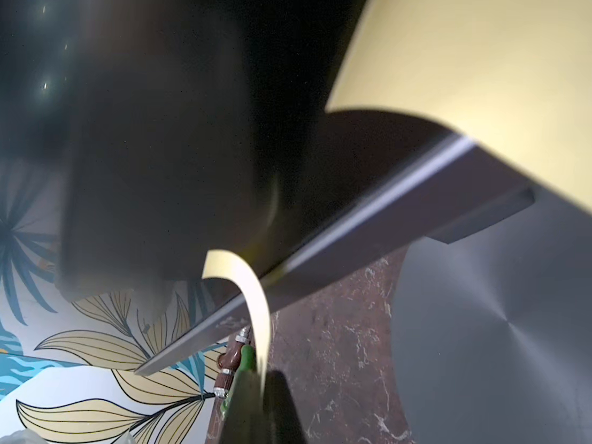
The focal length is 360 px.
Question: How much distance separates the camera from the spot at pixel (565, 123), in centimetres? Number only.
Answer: 4.2

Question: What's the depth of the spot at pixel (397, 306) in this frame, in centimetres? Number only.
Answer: 31.0

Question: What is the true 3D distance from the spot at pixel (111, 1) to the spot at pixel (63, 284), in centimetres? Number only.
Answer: 11.8

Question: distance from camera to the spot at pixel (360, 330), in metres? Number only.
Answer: 0.368

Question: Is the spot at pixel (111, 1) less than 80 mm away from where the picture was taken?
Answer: Yes

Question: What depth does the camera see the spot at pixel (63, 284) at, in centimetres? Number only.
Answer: 12.4

